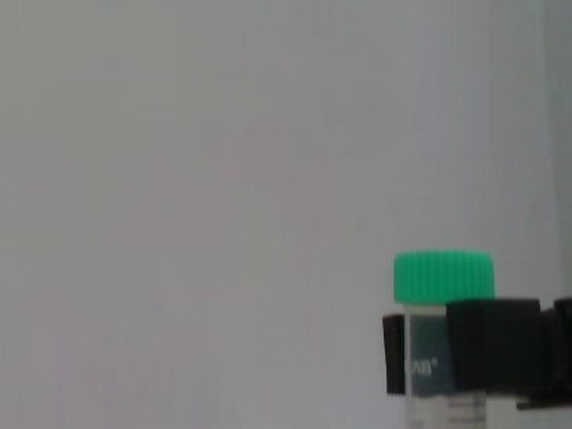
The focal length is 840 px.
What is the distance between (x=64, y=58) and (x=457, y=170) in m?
0.43

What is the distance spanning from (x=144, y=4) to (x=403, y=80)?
0.29 m

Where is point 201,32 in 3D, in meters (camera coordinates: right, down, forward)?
(-0.059, -0.127, 0.588)

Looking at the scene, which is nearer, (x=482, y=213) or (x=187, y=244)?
(x=187, y=244)

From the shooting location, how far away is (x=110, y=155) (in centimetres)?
52.5

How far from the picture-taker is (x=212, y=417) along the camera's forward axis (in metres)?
0.57

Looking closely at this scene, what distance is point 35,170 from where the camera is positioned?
1.589 feet

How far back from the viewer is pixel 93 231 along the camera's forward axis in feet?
1.68

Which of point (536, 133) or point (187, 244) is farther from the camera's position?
point (536, 133)

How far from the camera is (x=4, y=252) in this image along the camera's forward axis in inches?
18.35

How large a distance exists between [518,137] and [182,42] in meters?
0.46

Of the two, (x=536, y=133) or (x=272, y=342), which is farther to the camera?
(x=536, y=133)

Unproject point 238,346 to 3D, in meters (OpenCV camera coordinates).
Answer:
(-0.033, 0.094, 0.595)

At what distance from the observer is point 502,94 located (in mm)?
885

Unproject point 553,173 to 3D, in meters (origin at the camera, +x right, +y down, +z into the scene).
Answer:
(0.285, -0.043, 0.929)

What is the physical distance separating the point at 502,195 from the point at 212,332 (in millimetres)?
410

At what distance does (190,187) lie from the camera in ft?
1.88

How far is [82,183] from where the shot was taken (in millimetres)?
508

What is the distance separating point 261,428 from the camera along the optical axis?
1.988 feet

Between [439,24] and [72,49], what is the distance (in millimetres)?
411

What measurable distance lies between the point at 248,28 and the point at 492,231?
362 millimetres
